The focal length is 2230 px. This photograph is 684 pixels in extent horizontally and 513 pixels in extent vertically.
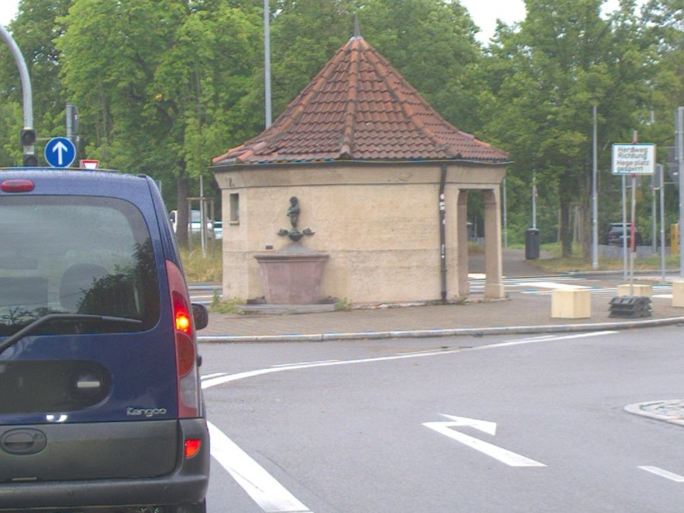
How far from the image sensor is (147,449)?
910cm

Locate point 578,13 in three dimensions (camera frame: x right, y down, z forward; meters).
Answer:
(6.88, -7.00, 64.63)

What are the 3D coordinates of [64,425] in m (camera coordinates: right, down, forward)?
(-1.13, 0.68, 9.05)

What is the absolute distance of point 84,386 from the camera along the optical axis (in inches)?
358

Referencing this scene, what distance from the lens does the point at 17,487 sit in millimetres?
9073

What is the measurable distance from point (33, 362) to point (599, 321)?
87.1 feet

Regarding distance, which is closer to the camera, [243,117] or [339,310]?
[339,310]

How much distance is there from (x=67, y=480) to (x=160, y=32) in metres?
63.1

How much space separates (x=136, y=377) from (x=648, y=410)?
12.0 m

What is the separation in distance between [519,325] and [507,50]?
38547 mm

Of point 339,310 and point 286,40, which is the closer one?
point 339,310

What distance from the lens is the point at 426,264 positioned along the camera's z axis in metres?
38.8

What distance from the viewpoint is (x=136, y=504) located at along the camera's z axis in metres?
9.02

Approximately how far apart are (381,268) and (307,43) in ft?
95.7

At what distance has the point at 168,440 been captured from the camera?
9091 millimetres

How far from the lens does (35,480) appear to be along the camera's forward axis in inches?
355

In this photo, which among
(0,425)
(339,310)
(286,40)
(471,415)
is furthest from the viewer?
(286,40)

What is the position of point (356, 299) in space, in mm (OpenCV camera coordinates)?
(253, 740, 38414)

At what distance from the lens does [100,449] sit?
908 cm

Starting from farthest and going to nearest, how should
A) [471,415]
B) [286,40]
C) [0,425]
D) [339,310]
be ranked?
[286,40], [339,310], [471,415], [0,425]

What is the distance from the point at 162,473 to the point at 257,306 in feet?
97.1

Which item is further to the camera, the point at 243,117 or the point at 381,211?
the point at 243,117

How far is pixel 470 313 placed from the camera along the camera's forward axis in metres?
36.7
